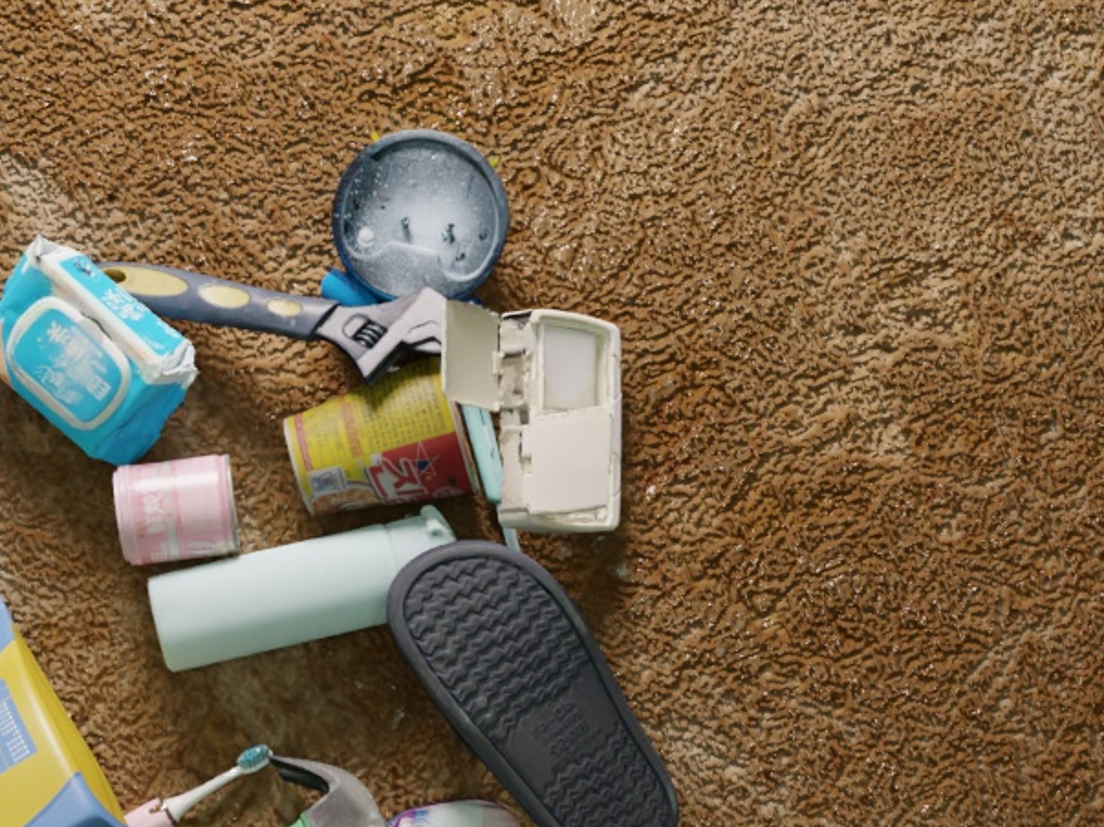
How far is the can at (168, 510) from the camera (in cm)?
110.7
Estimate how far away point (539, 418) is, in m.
1.008
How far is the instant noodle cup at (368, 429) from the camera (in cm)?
110.3
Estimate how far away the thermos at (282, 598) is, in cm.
110.7
